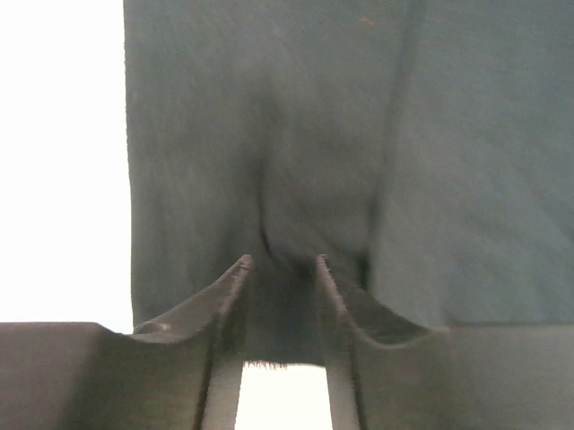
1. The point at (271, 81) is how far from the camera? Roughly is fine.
6 in
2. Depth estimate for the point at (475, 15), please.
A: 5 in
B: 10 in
A: 5 in
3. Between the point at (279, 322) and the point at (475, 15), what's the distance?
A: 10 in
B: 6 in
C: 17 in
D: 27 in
B: 6 in
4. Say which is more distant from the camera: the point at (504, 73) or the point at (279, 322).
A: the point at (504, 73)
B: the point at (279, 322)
B: the point at (279, 322)
